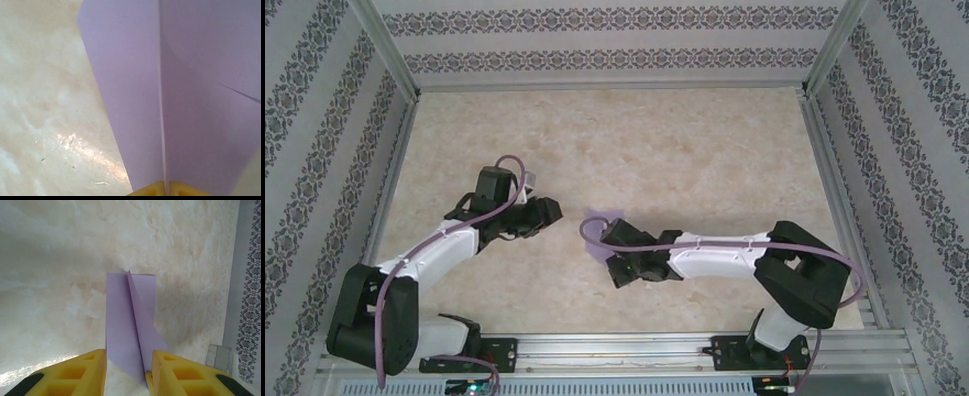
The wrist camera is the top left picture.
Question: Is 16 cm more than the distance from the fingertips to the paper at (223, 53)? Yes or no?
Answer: Yes

